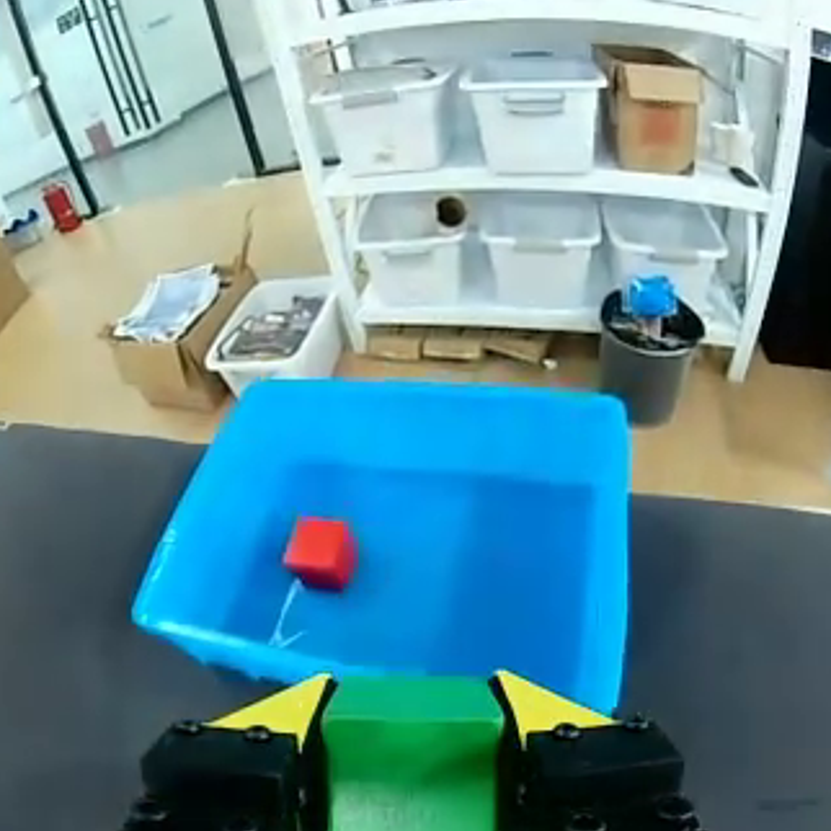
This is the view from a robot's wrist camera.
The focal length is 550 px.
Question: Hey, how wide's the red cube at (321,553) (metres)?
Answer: 0.037 metres

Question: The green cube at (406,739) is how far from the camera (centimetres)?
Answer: 8.8 centimetres

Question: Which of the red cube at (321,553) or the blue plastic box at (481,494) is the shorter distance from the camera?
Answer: The red cube

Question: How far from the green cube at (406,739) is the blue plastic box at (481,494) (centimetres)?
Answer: 24.7 centimetres

